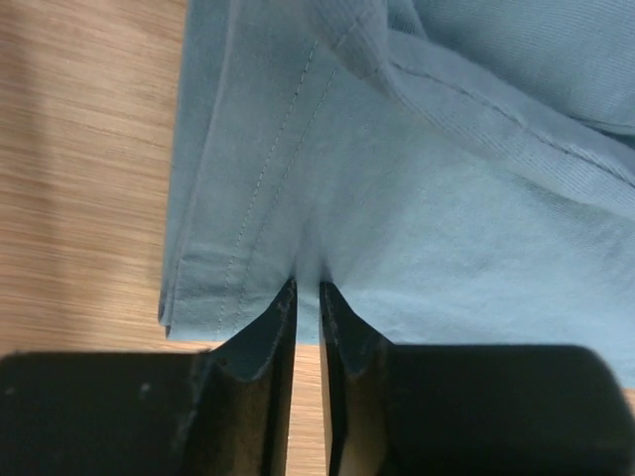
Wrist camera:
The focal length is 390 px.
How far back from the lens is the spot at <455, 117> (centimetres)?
10.4 centimetres
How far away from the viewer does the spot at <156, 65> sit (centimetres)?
9.6 centimetres
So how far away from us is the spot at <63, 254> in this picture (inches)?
5.3 inches
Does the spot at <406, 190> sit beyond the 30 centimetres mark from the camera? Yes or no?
no
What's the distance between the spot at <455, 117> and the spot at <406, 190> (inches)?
1.1 inches
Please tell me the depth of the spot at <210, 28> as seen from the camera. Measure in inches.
3.5 inches
